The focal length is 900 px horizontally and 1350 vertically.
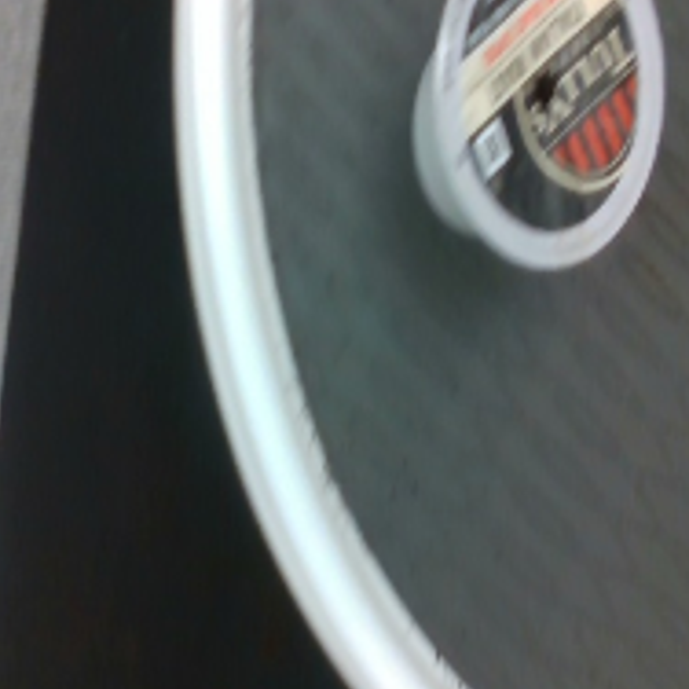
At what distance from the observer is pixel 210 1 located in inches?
8.58

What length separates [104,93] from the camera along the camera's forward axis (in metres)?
0.391

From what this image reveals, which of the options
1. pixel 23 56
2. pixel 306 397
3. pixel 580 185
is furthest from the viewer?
pixel 23 56

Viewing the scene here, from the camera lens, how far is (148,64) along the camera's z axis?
1.290 feet

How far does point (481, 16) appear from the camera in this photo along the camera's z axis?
0.629 ft

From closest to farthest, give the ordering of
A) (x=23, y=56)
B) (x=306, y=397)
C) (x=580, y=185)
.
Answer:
(x=580, y=185) < (x=306, y=397) < (x=23, y=56)

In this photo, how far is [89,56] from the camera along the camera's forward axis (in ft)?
1.280

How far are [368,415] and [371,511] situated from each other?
0.055 ft

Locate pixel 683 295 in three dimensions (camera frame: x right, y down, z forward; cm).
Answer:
(9.2, -0.9, 24.7)

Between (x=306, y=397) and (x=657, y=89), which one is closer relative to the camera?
(x=657, y=89)

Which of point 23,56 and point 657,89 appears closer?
point 657,89

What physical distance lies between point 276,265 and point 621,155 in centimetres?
8.5

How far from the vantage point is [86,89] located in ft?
1.280

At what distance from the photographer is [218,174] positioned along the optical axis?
0.223 m

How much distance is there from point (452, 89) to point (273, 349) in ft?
0.217

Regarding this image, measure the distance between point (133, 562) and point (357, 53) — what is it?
21.9 cm

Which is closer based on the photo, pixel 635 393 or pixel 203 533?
pixel 635 393

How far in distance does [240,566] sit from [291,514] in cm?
17.7

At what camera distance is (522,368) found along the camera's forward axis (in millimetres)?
241

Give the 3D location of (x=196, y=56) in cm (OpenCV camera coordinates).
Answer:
(-3.6, -4.7, 22.0)

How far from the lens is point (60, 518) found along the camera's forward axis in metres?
0.389

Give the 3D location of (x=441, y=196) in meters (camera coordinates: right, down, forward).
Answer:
(0.023, -0.023, 0.209)

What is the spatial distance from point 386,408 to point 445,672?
0.049 m
